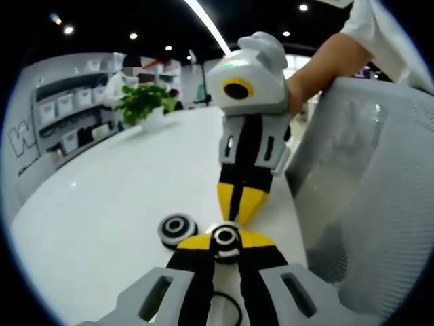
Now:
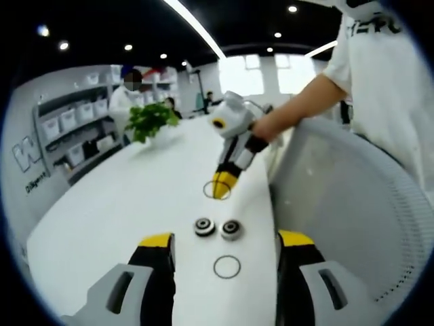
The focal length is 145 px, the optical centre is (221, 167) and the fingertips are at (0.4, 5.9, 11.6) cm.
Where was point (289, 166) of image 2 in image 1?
[315, 145]
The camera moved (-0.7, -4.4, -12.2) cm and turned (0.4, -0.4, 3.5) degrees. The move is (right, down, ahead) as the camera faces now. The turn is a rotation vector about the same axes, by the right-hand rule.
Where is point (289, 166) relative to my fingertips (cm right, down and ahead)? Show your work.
Match in image 1: (315, 145)
Lens distortion: too large to triangulate
Depth by eye ≈ 30.8 cm
Right of the camera ≈ 15.7 cm
Down from the camera ≈ -0.3 cm
Offset = (right, down, depth) − fingertips = (15.7, -0.3, 30.8) − (0.4, 5.9, 11.6) = (15.3, -6.2, 19.2) cm
Between the fingers? no
